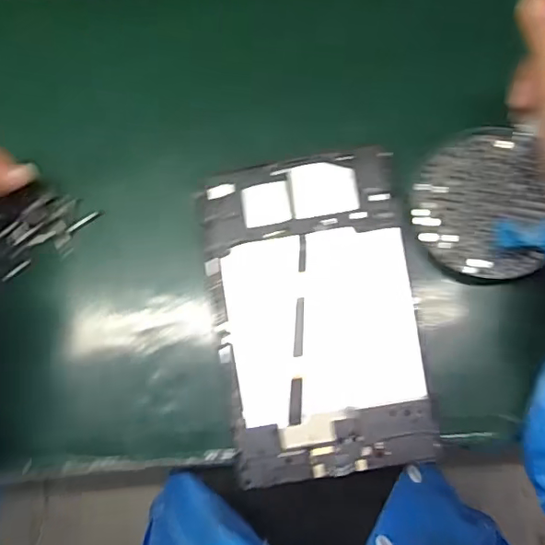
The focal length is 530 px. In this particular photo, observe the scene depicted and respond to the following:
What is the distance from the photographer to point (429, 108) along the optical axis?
45.5 centimetres

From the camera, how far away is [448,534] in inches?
18.80

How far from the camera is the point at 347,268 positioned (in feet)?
1.336

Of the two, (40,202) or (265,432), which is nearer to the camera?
(265,432)

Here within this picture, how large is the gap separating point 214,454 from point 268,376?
0.247 feet

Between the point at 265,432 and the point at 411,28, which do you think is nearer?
the point at 265,432

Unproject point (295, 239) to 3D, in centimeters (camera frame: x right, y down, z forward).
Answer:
(1.9, -2.4, 41.4)

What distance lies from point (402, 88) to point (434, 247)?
0.155 metres

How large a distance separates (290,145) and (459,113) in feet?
0.486

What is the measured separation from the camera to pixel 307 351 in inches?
15.64

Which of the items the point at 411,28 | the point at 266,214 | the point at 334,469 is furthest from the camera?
the point at 411,28

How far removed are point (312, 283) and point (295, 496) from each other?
228 mm

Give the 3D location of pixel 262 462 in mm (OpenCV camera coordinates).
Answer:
(-6, 141, 382)

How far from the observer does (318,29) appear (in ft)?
1.603

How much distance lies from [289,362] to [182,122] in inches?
9.28

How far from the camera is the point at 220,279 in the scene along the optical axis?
1.369 feet

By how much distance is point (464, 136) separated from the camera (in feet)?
1.326

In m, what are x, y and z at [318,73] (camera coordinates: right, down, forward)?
(0.043, -0.176, 0.489)

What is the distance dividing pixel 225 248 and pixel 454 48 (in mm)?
253

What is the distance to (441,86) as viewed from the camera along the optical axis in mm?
451

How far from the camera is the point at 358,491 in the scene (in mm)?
500

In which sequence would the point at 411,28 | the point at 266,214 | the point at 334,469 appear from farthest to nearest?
the point at 411,28, the point at 266,214, the point at 334,469

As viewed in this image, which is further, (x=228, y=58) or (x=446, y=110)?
(x=228, y=58)
